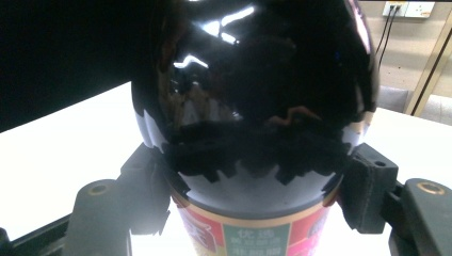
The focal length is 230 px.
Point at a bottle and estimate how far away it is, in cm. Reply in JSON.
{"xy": [255, 94], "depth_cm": 4.4}
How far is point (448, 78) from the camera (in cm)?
106.6
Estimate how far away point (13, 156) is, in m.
0.300
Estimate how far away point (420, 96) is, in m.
1.157
